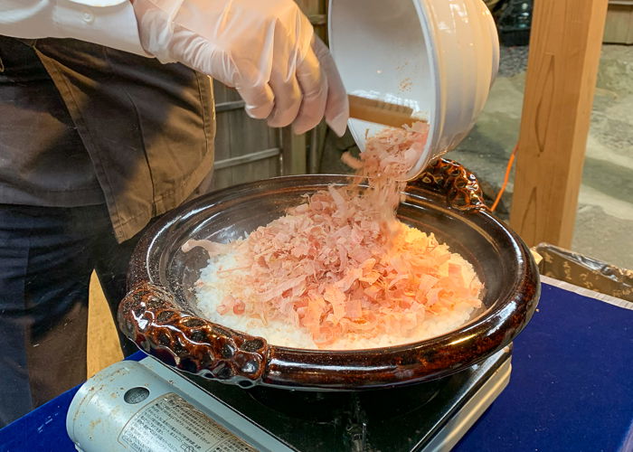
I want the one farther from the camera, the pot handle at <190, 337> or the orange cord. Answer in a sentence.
The orange cord, it's more distant.
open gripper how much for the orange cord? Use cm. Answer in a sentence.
I'd put it at 0.9 cm.
